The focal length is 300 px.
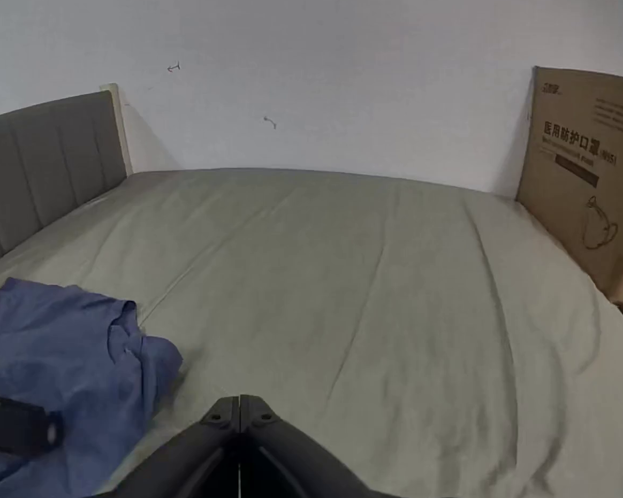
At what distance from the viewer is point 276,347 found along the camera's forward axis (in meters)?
0.344

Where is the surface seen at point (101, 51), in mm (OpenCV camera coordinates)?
(-745, -807, 822)

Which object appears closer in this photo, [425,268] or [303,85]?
[425,268]

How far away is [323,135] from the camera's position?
3.225 ft

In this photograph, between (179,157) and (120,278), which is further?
(179,157)

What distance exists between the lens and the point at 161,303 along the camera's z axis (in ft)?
1.285

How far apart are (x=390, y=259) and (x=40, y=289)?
63.4 centimetres

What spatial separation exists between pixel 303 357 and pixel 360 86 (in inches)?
34.15

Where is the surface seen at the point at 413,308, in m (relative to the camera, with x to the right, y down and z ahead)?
(0.150, 0.082, 0.426)

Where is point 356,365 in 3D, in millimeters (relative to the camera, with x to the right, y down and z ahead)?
(56, 130, 331)

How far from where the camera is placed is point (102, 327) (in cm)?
33.4

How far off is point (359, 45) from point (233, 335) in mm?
920

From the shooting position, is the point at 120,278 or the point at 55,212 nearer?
the point at 120,278

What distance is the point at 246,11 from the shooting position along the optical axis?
781 millimetres

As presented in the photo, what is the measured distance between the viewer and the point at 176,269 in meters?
0.469

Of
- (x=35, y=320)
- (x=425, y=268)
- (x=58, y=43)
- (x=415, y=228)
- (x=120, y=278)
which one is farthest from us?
(x=58, y=43)

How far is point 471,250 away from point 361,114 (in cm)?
57.4

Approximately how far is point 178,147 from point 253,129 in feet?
0.987

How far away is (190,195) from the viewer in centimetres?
78.5

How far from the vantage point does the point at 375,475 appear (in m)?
0.219

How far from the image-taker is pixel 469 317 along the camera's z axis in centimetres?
41.4

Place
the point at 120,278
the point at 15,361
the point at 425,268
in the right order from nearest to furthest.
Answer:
the point at 15,361 < the point at 120,278 < the point at 425,268

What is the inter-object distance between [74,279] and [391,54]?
1.040 metres
